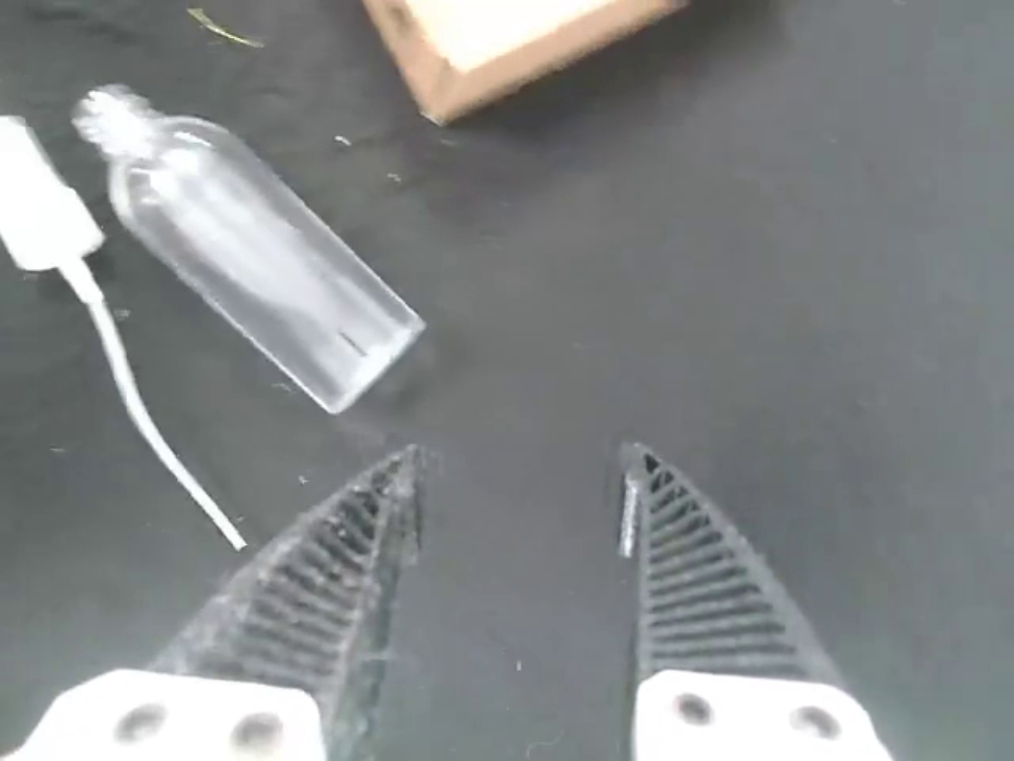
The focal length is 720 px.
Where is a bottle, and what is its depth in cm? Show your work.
Pixel: (255, 244)
Endpoints: (89, 95), (383, 373)
Apparent size = √((383 - 89)² + (373 - 95)²) = 405 px
True size ≈ 12.5 cm
Depth = focal length × true size / apparent size = 720 × 12.5 / 405 = 22.2 cm
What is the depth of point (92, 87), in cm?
22.9
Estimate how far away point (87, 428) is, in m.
0.23
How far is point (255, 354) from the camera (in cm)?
24.2
